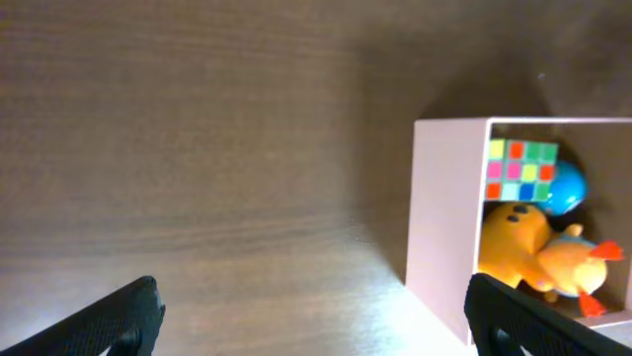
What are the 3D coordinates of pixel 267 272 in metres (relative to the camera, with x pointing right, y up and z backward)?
(-0.051, -0.094, -0.322)

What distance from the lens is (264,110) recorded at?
0.297m

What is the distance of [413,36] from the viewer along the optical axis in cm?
31.8

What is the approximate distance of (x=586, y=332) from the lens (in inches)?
2.40

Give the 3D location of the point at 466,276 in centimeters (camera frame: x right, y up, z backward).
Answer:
(11.8, -7.7, -25.3)

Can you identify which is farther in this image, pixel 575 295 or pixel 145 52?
pixel 575 295

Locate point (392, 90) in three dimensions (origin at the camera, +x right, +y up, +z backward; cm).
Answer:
(7.5, 8.9, -32.2)

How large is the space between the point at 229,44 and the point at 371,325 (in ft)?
1.062

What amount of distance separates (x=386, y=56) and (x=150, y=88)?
220 mm

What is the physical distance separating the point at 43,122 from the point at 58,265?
0.407 ft

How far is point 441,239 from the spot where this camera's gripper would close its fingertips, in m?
0.221

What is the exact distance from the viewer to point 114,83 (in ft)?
0.877

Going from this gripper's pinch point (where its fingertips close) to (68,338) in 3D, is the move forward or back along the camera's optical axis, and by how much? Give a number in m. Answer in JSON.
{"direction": "back", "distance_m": 0.034}

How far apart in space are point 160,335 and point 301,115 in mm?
253

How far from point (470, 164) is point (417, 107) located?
0.348 feet

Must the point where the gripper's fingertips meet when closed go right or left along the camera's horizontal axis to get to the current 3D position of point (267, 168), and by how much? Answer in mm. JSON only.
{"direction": "left", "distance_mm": 47}

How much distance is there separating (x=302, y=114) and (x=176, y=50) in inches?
4.80

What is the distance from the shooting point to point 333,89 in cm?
30.9

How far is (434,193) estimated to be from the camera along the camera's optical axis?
29.7 centimetres

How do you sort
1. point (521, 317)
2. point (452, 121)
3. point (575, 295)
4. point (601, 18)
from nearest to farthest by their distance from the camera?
1. point (521, 317)
2. point (452, 121)
3. point (575, 295)
4. point (601, 18)

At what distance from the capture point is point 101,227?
28.2 cm

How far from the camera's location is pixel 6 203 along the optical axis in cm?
26.3

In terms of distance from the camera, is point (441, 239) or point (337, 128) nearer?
point (441, 239)

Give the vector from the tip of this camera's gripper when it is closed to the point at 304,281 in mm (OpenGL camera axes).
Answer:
(-12, -72, -237)

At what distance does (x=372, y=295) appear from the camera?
1.156 feet

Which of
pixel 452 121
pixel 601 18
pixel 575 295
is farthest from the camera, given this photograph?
pixel 601 18

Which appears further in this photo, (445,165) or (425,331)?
(425,331)
